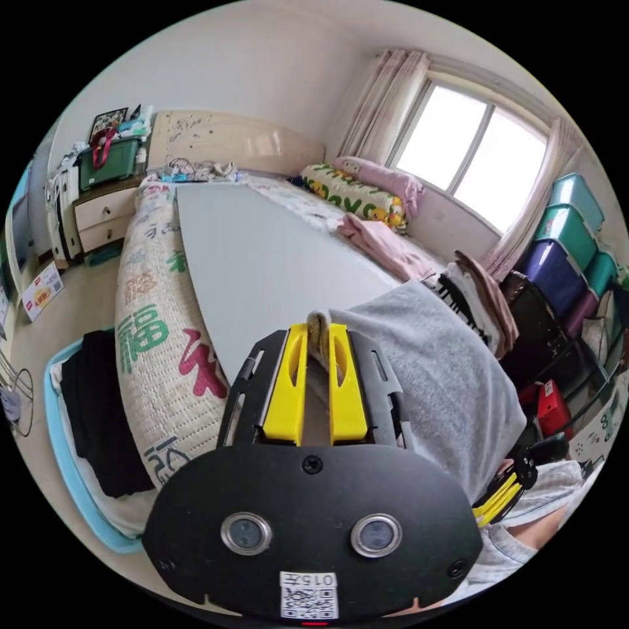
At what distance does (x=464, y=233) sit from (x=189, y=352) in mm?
3297

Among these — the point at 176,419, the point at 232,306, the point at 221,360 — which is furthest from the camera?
the point at 232,306

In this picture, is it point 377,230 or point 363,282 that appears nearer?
point 363,282

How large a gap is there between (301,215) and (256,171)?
7.697 ft

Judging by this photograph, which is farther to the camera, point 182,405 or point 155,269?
point 155,269

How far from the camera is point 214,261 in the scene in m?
0.52

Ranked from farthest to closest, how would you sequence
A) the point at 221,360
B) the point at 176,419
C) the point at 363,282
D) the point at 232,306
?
the point at 363,282 > the point at 232,306 > the point at 221,360 > the point at 176,419

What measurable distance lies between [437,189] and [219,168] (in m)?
3.15

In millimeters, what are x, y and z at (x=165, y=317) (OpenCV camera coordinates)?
(-362, -5, 353)

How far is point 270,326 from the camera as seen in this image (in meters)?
0.41

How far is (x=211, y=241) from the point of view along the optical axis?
597 millimetres

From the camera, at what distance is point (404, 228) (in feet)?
7.59

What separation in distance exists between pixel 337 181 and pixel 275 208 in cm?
157.8

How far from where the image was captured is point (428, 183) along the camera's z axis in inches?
84.80

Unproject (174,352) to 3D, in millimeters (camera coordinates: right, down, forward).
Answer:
(-293, 67, 310)

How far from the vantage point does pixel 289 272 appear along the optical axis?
590 mm

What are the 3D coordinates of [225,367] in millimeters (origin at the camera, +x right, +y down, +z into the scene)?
(-169, 89, 312)

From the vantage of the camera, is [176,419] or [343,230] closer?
[176,419]

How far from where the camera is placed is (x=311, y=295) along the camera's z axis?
53.5 centimetres

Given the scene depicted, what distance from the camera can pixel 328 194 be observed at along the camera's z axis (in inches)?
84.73

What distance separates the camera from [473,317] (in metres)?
0.80

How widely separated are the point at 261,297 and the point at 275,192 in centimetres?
182.3

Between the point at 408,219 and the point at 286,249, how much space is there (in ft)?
8.49
